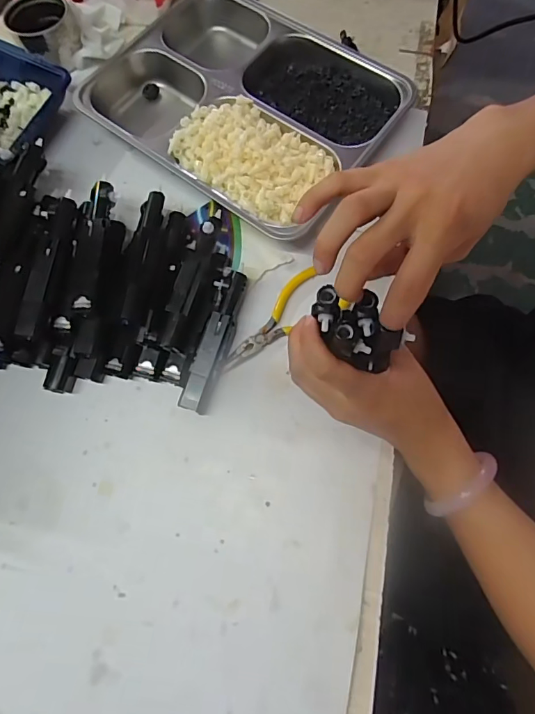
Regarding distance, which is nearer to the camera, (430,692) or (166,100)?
(166,100)

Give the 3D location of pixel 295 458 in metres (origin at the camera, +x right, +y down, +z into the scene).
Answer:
(0.022, 0.076, 0.375)

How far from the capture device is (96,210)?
0.369 meters

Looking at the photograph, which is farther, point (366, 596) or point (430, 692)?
point (430, 692)

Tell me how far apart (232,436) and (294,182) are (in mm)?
224

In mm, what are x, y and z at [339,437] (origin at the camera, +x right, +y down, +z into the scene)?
(57, 60, 376)

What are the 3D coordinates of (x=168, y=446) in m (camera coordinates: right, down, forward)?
(-0.080, 0.068, 0.384)

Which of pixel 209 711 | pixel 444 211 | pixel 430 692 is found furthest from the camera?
pixel 430 692

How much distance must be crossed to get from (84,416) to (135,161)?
242mm

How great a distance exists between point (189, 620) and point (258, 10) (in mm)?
553

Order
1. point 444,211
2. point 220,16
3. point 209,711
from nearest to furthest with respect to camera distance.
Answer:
point 444,211 < point 209,711 < point 220,16

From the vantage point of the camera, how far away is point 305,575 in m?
0.357

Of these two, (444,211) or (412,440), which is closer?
(444,211)

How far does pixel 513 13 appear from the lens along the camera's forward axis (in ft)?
4.126

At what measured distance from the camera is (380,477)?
36.7 centimetres

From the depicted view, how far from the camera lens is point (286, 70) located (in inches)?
16.67

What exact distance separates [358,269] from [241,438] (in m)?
0.197

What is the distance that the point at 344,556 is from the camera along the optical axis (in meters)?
0.359

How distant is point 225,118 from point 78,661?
1.436ft

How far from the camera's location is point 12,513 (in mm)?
380

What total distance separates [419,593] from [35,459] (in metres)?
0.847

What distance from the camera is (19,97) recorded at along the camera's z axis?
42.0 cm

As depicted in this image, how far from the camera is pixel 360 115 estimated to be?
40.9 cm
